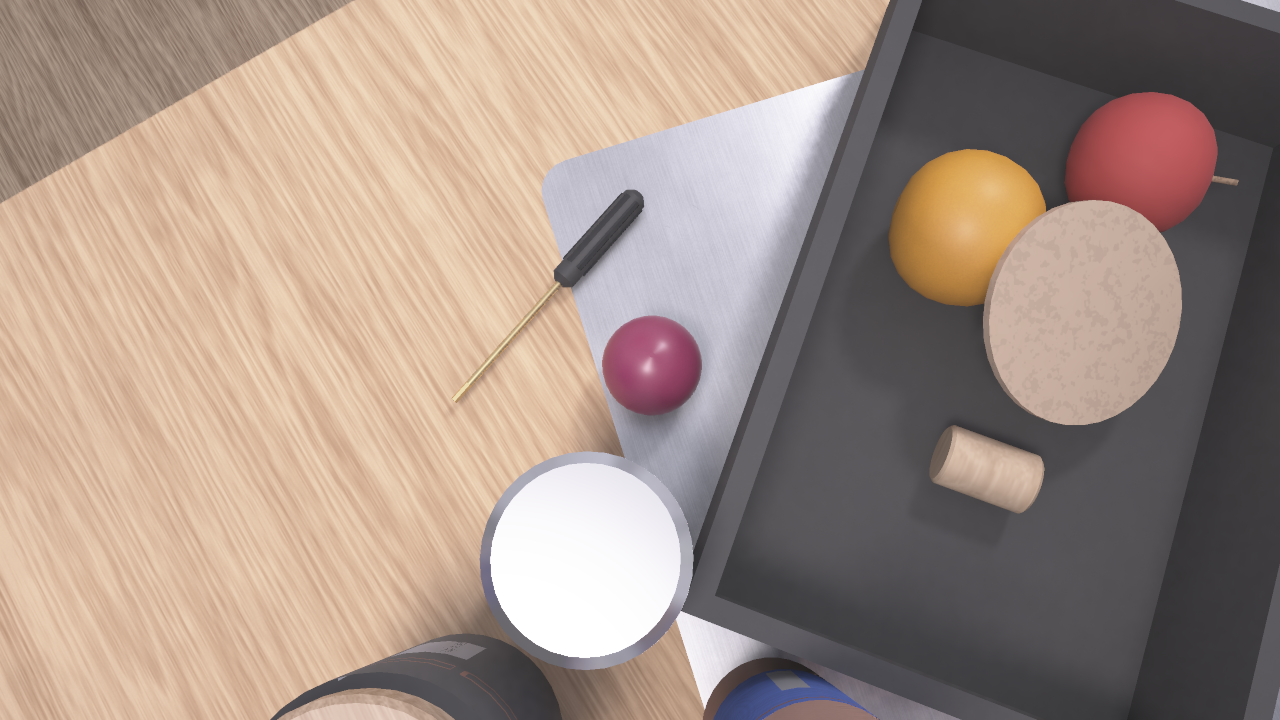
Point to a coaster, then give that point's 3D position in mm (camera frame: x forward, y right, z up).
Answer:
(1082, 312), at (370, 177, 19)

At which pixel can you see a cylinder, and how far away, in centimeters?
(986, 469), 37.9 centimeters

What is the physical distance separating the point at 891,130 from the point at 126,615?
40.6 centimetres

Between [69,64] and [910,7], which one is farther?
[69,64]

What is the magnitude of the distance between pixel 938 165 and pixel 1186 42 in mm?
121

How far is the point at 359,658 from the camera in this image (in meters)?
0.395

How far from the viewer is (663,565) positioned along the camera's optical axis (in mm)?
281

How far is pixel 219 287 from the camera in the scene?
0.429 m

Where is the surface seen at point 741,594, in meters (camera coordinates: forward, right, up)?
(0.395, 0.043, -0.100)

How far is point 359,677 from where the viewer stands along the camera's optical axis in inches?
10.40

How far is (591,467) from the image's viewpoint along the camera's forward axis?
0.943ft

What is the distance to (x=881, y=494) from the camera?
1.321ft

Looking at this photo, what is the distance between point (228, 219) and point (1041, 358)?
365 millimetres

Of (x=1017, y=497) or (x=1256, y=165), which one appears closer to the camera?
(x=1017, y=497)

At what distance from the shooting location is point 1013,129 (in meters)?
0.436

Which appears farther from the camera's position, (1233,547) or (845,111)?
(845,111)

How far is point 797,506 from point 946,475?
63 millimetres

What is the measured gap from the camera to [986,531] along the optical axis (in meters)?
0.399

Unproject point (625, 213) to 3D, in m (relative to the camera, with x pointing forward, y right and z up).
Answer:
(0.421, -0.007, 0.067)
